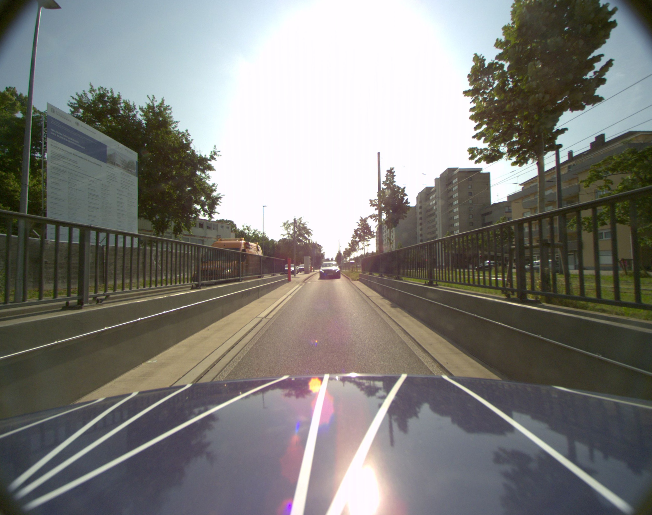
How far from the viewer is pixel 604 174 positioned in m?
26.8

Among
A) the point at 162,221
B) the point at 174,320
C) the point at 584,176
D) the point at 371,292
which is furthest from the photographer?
the point at 584,176

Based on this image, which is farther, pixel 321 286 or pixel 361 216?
pixel 361 216

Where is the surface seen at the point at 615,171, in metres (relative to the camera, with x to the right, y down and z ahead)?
(36.10, -11.05, 28.71)

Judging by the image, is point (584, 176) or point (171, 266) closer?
point (171, 266)

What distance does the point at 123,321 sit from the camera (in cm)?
310

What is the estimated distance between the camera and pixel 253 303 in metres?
8.43

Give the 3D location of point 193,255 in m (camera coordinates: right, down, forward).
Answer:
(-3.00, -0.10, 5.12)

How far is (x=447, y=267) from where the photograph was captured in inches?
179

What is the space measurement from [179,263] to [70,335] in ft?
7.61

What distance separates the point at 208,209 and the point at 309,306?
24.4 metres

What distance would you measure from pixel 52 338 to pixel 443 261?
5.64 m

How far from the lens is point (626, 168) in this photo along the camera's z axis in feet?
80.2

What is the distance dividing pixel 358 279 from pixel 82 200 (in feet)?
54.3

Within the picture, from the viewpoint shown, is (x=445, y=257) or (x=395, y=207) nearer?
(x=445, y=257)

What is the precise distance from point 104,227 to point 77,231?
4.96ft

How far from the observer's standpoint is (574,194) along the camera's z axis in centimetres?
3484

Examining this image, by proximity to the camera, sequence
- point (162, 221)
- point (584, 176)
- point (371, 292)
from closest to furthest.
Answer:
1. point (371, 292)
2. point (162, 221)
3. point (584, 176)

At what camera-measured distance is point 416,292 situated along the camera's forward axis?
5.43 meters

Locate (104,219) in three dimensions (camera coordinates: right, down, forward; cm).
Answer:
(-1329, -239, 1365)

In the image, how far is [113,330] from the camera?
294 centimetres

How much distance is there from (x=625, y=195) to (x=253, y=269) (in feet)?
69.4

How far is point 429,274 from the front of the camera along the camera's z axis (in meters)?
5.28
